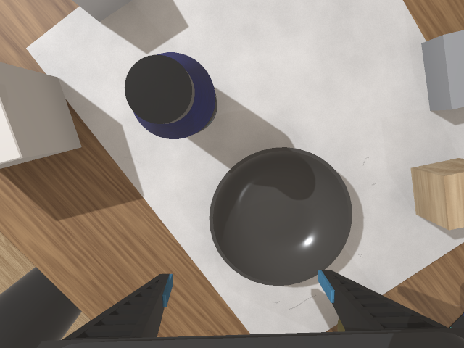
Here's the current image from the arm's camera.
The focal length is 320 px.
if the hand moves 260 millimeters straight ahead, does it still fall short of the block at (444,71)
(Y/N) N
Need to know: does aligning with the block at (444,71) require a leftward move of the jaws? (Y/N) N
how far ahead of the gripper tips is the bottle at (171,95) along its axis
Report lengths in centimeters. 1.4 centimeters
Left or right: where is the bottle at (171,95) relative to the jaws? Left
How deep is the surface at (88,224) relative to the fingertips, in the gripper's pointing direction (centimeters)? 14.9 centimeters
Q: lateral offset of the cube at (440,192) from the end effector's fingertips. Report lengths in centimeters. 16.1 centimeters to the right
